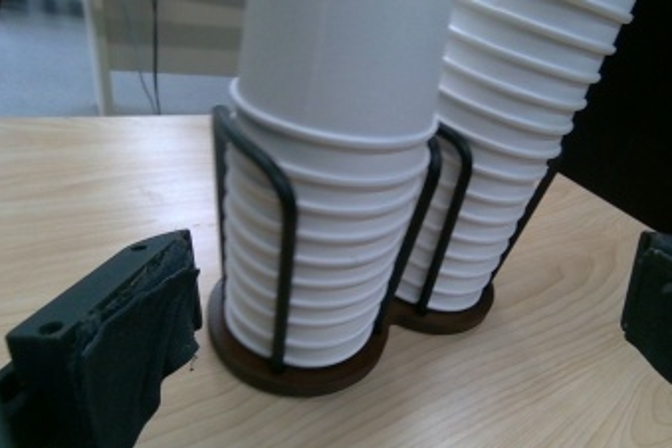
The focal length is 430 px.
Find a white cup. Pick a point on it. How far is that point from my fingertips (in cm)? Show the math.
Where the fingertips would meet: at (403, 266), depth ≈ 11.4 cm
White cup: at (339, 62), depth ≈ 14.0 cm
Forward = object depth - fingertip depth = 14.0 - 11.4 = 2.6 cm
Right of the fingertips ≈ -1.8 cm
Down from the fingertips ≈ -6.5 cm
Straight-line distance = sqrt(forward^2 + right^2 + down^2) = sqrt(2.6^2 + (-1.8)^2 + (-6.5)^2) = 7.2 cm
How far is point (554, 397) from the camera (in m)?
0.259
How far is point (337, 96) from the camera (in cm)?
14.4
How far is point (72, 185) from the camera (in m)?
0.325
